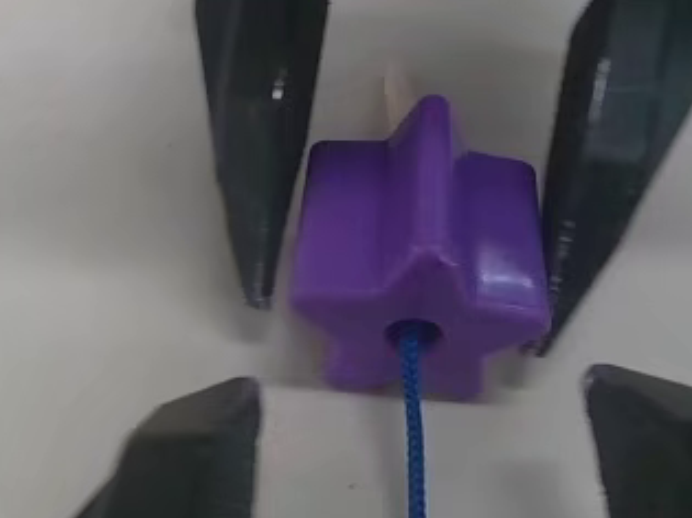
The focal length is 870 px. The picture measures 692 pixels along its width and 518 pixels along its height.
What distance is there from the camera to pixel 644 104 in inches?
4.29

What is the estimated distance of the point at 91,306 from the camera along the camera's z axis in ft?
0.411

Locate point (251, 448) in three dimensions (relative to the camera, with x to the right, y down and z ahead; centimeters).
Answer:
(-0.9, 1.9, 8.5)

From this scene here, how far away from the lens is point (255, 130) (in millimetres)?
109

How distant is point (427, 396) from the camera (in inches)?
4.69

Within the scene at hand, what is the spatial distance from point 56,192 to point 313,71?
0.047 m

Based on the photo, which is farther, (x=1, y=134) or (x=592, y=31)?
(x=1, y=134)

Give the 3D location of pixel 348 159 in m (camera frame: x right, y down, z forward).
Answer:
(0.000, -0.014, 0.119)

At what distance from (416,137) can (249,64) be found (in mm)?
23

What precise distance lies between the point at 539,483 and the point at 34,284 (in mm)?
78

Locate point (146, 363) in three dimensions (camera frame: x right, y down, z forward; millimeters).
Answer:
(-28, 15, 120)

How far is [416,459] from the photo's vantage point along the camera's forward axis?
107mm

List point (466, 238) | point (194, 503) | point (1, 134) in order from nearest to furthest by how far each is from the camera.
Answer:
point (194, 503)
point (466, 238)
point (1, 134)

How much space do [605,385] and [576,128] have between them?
0.037 m

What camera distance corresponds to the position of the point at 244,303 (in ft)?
0.419

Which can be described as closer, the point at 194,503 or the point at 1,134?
the point at 194,503

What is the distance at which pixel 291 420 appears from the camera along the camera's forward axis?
0.116 meters

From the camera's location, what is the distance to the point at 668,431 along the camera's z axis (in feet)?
0.242

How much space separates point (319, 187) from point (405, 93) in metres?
0.043

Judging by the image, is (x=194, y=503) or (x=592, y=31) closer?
(x=194, y=503)

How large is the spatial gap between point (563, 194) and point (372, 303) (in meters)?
0.028

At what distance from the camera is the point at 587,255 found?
110mm

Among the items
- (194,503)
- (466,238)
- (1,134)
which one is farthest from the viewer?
(1,134)
